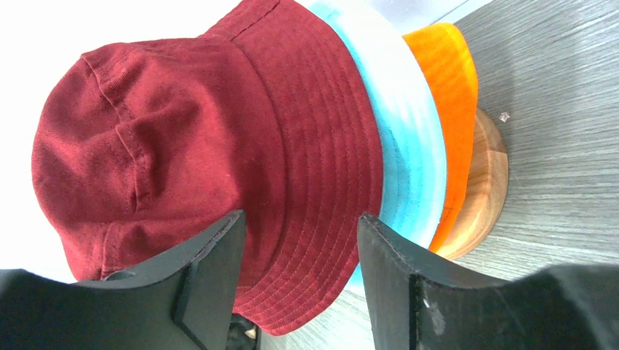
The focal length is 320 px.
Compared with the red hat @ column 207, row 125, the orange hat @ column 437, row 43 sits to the right in the photo.
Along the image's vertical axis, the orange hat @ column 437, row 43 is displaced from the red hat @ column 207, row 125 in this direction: up.
